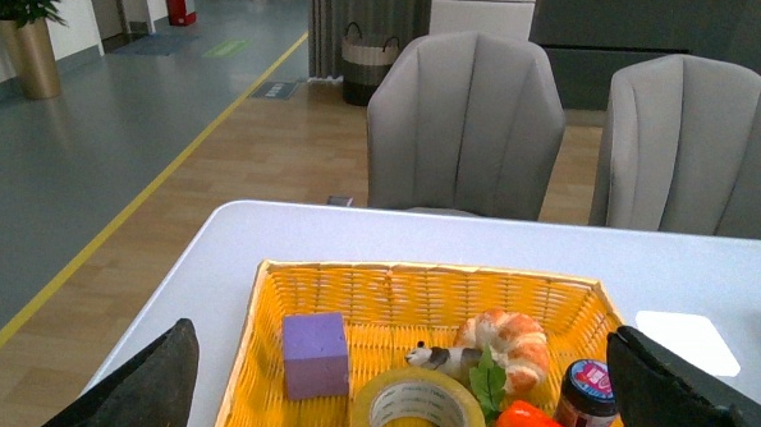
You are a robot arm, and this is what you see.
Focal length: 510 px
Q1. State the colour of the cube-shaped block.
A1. The cube-shaped block is purple.

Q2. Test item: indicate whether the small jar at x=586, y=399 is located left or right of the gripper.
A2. Right

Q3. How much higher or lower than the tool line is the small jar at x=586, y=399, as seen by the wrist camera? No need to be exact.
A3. Down by 10 in

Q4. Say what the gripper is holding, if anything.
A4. Nothing visible between its fingers

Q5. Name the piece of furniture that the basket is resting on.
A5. A white table

